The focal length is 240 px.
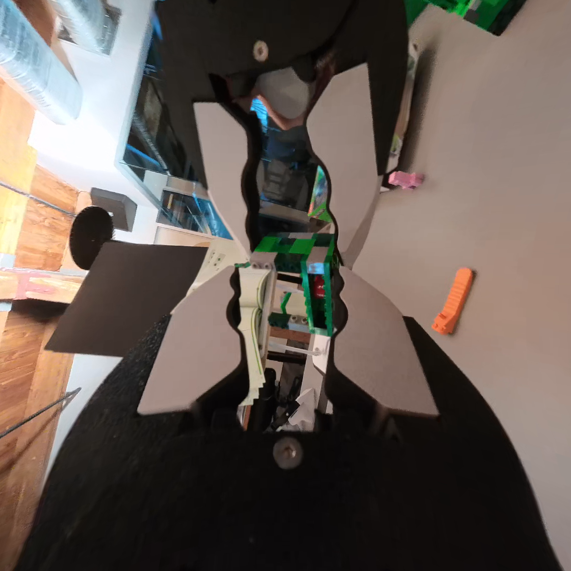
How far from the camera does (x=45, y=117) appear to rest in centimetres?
228.1

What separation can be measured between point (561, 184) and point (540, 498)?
0.743 ft

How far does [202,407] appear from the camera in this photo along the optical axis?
0.207 ft

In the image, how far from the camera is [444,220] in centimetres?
29.3

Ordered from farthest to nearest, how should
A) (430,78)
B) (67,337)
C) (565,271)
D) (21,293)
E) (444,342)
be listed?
(21,293), (67,337), (430,78), (444,342), (565,271)

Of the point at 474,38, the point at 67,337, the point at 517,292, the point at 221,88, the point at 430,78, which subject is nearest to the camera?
the point at 221,88

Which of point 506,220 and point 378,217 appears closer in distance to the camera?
point 506,220

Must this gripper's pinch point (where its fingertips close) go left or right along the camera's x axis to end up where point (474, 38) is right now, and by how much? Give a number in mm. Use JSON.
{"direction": "right", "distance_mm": 236}

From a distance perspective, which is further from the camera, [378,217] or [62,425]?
[62,425]

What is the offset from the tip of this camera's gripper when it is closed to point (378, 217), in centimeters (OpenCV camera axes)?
(17.4, -11.8, 30.5)

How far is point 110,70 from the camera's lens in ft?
7.900

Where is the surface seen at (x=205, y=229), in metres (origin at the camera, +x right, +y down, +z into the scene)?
(-1.443, -1.005, 4.296)

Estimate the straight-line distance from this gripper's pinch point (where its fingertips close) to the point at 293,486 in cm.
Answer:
11.0

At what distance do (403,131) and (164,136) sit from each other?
536.7 cm

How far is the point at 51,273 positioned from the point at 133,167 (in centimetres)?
147.4

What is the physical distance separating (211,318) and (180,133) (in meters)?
0.097

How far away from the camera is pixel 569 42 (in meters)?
0.199

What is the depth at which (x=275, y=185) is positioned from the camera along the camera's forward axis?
4.160 meters

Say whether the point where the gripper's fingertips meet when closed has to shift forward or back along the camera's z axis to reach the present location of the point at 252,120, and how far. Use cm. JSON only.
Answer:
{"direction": "back", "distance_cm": 2.6}

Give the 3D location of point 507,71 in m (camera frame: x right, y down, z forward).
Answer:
(0.230, -0.221, 0.248)

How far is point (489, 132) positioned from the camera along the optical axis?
0.836ft

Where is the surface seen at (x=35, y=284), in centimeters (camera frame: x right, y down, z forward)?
(-232.2, -0.7, 222.5)

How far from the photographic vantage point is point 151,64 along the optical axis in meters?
3.548

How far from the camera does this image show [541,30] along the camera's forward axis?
0.222m

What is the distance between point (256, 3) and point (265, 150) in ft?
15.315

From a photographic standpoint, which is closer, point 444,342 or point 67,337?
point 444,342

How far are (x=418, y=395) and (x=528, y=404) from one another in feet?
0.636
